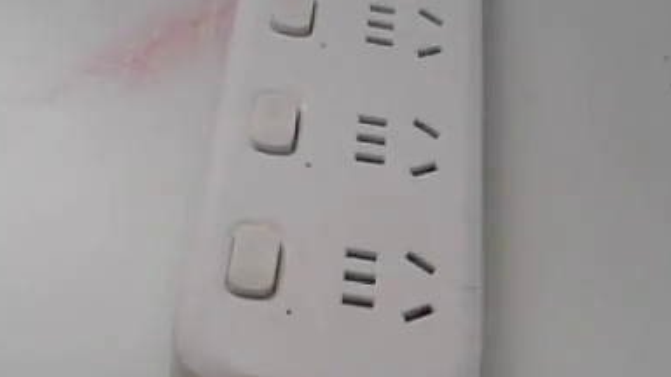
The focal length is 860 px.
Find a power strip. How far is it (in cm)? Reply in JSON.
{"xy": [327, 322], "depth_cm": 18.5}
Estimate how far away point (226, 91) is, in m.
0.216
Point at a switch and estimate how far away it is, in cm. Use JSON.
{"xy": [257, 248], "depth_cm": 19.1}
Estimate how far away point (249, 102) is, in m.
0.212
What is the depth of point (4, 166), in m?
0.235
